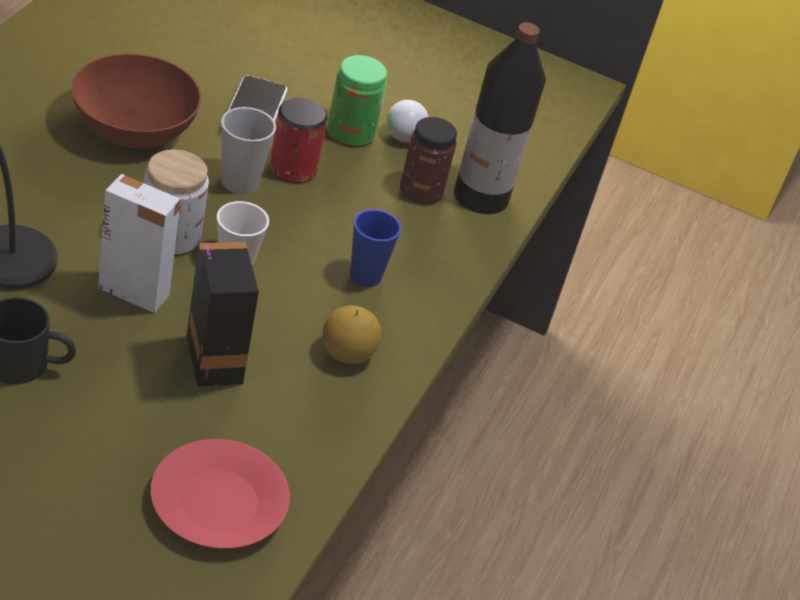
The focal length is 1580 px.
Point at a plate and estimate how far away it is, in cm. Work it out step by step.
Position in the image: (220, 493)
Opposite edges: (151, 493), (288, 493)
Size in pixels = 288 - 151 = 137 px
Real size ≈ 16.5 cm
Depth = focal length * real size / size in pixels = 1580 * 16.5 / 137 = 190.3 cm
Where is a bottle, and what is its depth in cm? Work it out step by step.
Position in the image: (501, 125)
Opposite edges: (475, 109), (531, 126)
Size in pixels = sqrt((531 - 475)^2 + (126 - 109)^2) = 59 px
Real size ≈ 8.6 cm
Depth = focal length * real size / size in pixels = 1580 * 8.6 / 59 = 230.3 cm
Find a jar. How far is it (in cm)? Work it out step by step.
Position in the image: (428, 160)
Opposite edges: (418, 202), (438, 118)
Size in pixels = sqrt((438 - 418)^2 + (202 - 118)^2) = 86 px
Real size ≈ 13.1 cm
Depth = focal length * real size / size in pixels = 1580 * 13.1 / 86 = 240.7 cm
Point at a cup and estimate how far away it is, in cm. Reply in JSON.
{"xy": [242, 225], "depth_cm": 222.7}
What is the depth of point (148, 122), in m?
2.410
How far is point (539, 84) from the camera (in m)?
2.262
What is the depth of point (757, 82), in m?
3.365
